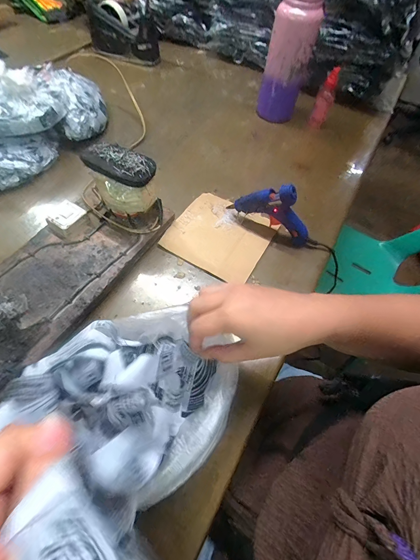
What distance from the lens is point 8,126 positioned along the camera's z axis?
457 mm

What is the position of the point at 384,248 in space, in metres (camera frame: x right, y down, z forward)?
(0.548, -0.098, 0.861)

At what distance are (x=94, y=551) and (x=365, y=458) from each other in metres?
0.20

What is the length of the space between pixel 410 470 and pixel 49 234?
0.49 metres

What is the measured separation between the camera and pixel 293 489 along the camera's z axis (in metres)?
0.27

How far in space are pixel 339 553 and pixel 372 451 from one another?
0.224ft

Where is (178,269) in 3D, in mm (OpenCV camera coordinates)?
(-51, -17, 428)

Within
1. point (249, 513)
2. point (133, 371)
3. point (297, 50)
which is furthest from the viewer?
point (297, 50)

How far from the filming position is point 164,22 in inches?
34.79

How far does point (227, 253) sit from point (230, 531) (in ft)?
1.23

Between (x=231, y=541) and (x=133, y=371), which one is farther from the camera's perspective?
(x=231, y=541)

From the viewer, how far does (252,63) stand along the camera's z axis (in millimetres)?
836

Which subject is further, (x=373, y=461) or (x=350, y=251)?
(x=350, y=251)

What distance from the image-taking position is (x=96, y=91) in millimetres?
621

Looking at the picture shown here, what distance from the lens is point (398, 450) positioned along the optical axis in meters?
0.19

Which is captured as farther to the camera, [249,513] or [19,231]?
[19,231]

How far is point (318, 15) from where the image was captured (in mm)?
531

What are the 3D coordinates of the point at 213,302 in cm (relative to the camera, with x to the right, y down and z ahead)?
(0.3, 2.1, 24.7)

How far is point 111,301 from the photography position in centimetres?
39.1

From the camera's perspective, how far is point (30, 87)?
1.644ft

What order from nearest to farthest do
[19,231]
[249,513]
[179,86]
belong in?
1. [249,513]
2. [19,231]
3. [179,86]

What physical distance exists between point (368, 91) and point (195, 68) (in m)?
0.54

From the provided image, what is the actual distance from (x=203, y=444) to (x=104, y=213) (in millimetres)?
365
